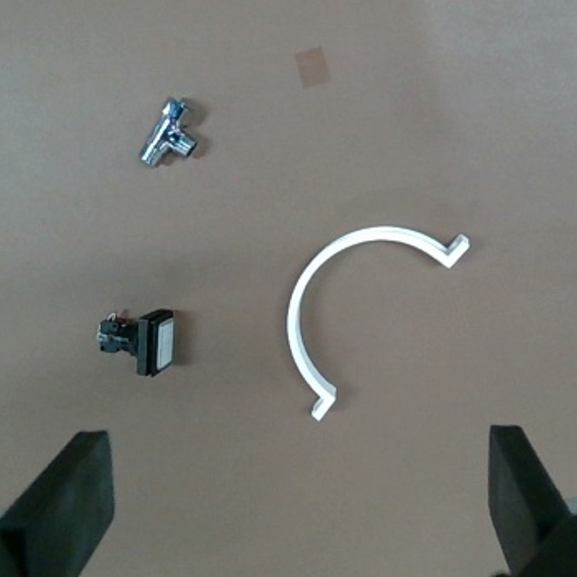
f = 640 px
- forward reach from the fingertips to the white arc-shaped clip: 35.7 centimetres
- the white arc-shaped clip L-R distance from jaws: right by 9.3 centimetres
